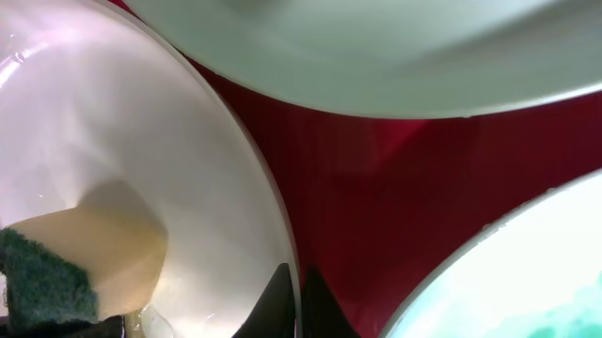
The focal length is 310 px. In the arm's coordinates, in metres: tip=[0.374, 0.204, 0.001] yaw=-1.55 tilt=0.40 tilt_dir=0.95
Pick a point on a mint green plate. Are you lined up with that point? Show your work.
Mint green plate: at (419, 59)
Going straight down, the gripper lands at: (303, 271)
Error right in the picture ≈ 0.030 m
Error up in the picture ≈ 0.064 m
Picture right, in the arm's axes = (cos(yaw), sin(yaw)) = (cos(-1.55), sin(-1.55)) = (0.021, -1.000)
Picture up, in the arm's axes = (-sin(yaw), cos(yaw)) = (1.000, 0.021)
Move = error right · picture right + error up · picture up = 0.030 · (0.021, -1.000) + 0.064 · (1.000, 0.021) = (0.065, -0.029) m
Goal = tip + move = (0.374, 0.204) + (0.065, -0.029) = (0.439, 0.175) m
Length of the move = √(0.065² + (-0.029)²) = 0.071 m
Lined up (within 0.02 m)? 0.071 ≥ 0.02, so no
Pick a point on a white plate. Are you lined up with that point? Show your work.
White plate: at (122, 135)
Going straight down, the gripper lands at: (303, 271)
Error right in the picture ≈ -0.069 m
Error up in the picture ≈ 0.042 m
Picture right, in the arm's axes = (cos(yaw), sin(yaw)) = (cos(-1.55), sin(-1.55)) = (0.021, -1.000)
Picture up, in the arm's axes = (-sin(yaw), cos(yaw)) = (1.000, 0.021)
Move = error right · picture right + error up · picture up = -0.069 · (0.021, -1.000) + 0.042 · (1.000, 0.021) = (0.041, 0.070) m
Goal = tip + move = (0.374, 0.204) + (0.041, 0.070) = (0.415, 0.274) m
Length of the move = √(0.041² + 0.070²) = 0.081 m
Lined up (within 0.02 m)? 0.081 ≥ 0.02, so no
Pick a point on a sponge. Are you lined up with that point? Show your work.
Sponge: at (82, 253)
Going straight down, the gripper lands at: (303, 271)
Error right in the picture ≈ -0.071 m
Error up in the picture ≈ 0.004 m
Picture right, in the arm's axes = (cos(yaw), sin(yaw)) = (cos(-1.55), sin(-1.55)) = (0.021, -1.000)
Picture up, in the arm's axes = (-sin(yaw), cos(yaw)) = (1.000, 0.021)
Move = error right · picture right + error up · picture up = -0.071 · (0.021, -1.000) + 0.004 · (1.000, 0.021) = (0.003, 0.071) m
Goal = tip + move = (0.374, 0.204) + (0.003, 0.071) = (0.377, 0.275) m
Length of the move = √(0.003² + 0.071²) = 0.071 m
Lined up (within 0.02 m)? 0.071 ≥ 0.02, so no
